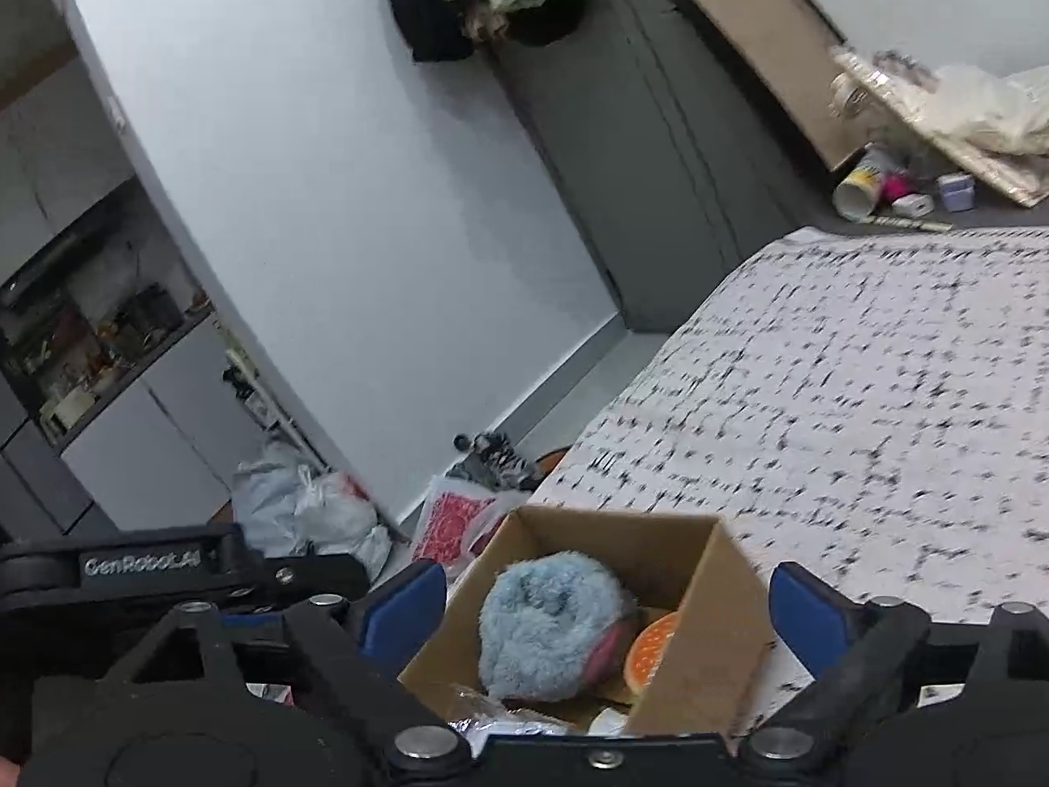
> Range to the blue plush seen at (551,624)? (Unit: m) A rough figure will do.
roughly 0.32 metres
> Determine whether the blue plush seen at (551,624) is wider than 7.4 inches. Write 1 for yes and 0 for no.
0
